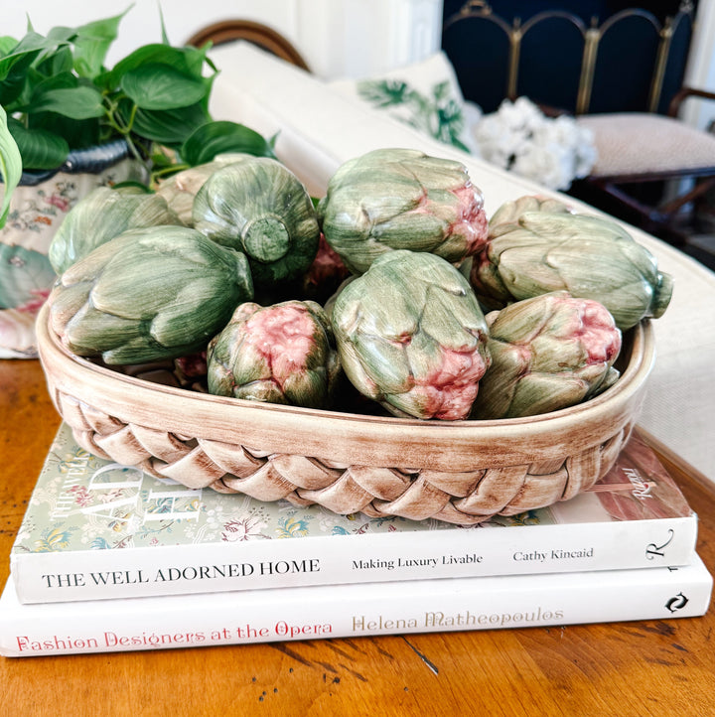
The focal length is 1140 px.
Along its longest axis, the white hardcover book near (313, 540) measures 30.2 cm.
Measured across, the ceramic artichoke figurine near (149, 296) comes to 5.8 cm.
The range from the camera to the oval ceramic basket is 47.2 cm.
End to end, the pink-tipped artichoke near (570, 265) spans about 8.9 cm.
